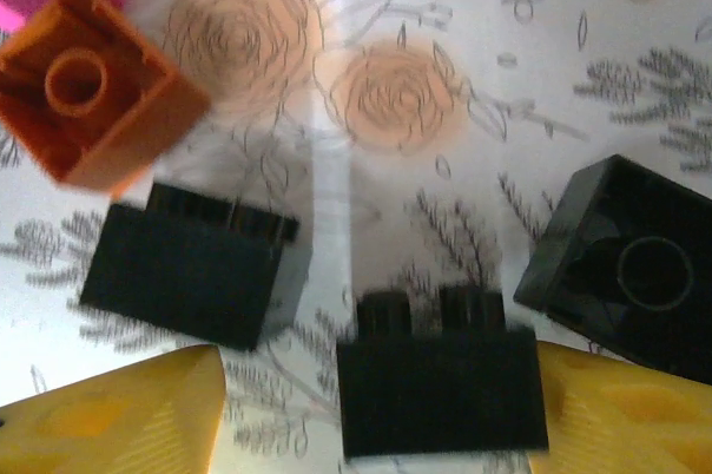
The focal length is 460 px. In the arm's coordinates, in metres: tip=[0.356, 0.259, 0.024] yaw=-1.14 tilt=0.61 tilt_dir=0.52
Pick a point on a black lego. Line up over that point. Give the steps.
Black lego: at (442, 394)
Spot straight below the gripper: (368, 366)
Gap right in the picture ≈ 0.013 m
Gap up in the picture ≈ 0.001 m
Picture right, in the arm's axes = (cos(yaw), sin(yaw)) = (cos(-1.14), sin(-1.14)) = (0.418, -0.909)
Picture up, in the arm's axes = (-sin(yaw), cos(yaw)) = (0.909, 0.418)
Move = gap right × picture right + gap up × picture up = 0.013 × (0.418, -0.909) + 0.001 × (0.909, 0.418) = (0.006, -0.011) m
New position = tip + move = (0.356, 0.259) + (0.006, -0.011) = (0.362, 0.248) m
Length of the move = √(0.006² + (-0.011)²) = 0.013 m
Lined up already (within 0.02 m)? 0.013 < 0.02, so yes
